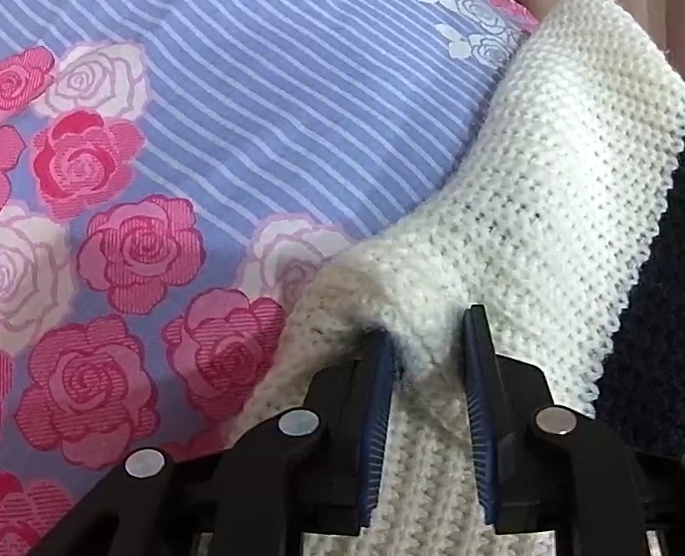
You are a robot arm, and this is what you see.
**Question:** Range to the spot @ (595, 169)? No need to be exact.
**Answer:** Approx. 13 cm

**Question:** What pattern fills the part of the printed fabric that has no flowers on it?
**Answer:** Thin pale diagonal stripes

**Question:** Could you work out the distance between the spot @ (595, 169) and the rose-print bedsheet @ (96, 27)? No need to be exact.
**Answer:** Approx. 16 cm

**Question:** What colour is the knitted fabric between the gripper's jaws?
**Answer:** Cream or off-white

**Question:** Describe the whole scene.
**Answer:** A black two-jawed gripper is positioned around a fold of pale knitted fabric. The knit lies over a blue fabric printed with pink and white roses, and a dark knitted material is visible at the right edge.

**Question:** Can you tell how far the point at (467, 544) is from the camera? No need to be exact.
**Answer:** Approx. 10 cm

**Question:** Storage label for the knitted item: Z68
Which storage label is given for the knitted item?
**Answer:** The storage label for the knitted item is Z68.

